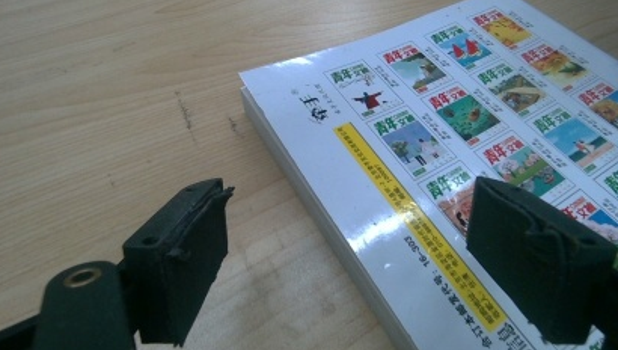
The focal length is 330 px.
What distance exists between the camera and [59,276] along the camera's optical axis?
0.062 meters

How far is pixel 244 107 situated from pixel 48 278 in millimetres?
112

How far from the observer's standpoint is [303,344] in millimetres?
119

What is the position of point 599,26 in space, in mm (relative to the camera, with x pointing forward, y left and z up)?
(216, -194, 99)

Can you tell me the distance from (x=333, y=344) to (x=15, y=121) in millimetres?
195

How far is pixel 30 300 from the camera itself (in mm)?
127

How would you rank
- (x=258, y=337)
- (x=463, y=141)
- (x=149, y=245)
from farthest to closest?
(x=463, y=141) > (x=258, y=337) > (x=149, y=245)

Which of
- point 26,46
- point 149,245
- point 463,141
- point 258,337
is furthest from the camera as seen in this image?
point 26,46

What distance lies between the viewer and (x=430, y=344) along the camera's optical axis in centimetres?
10.1

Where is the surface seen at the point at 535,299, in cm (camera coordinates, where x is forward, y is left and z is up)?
(6.8, -4.8, -2.6)

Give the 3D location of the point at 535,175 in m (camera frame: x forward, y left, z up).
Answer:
(0.136, -0.096, 0.000)

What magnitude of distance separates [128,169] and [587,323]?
6.81 inches

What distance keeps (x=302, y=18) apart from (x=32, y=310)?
20.9 cm

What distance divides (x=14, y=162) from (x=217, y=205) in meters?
0.140

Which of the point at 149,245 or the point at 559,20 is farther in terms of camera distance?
the point at 559,20

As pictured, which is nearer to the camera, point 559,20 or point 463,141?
point 463,141

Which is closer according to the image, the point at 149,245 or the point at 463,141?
the point at 149,245

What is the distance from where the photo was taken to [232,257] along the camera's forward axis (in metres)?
0.136

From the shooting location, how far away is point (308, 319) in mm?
124

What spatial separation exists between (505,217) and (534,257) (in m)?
0.011

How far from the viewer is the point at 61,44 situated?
8.06 inches

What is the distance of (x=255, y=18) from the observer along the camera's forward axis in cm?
21.9

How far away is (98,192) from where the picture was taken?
15.2 cm
